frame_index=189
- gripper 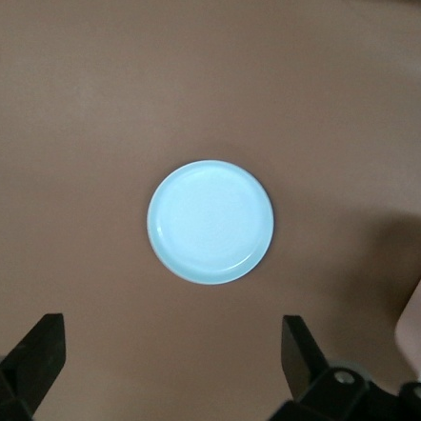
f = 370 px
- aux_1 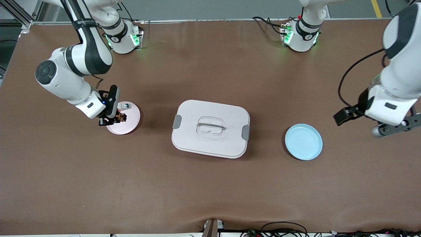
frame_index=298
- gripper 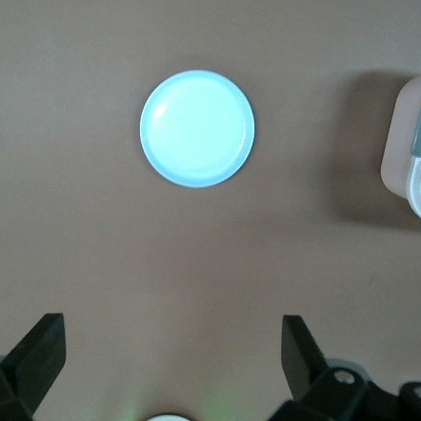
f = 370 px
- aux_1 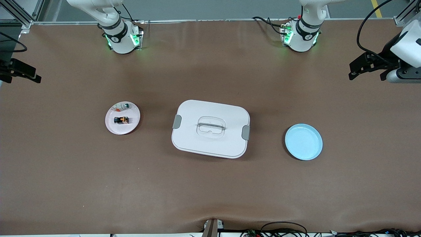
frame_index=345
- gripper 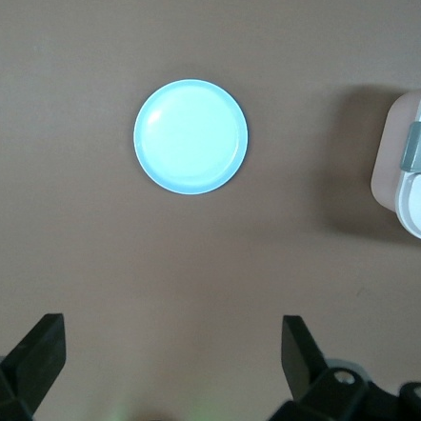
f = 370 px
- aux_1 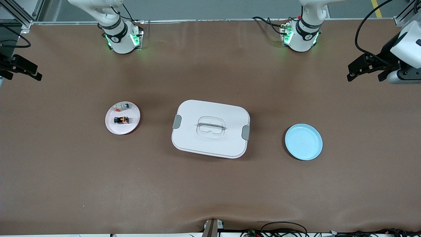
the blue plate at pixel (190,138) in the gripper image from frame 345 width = 19 cm.
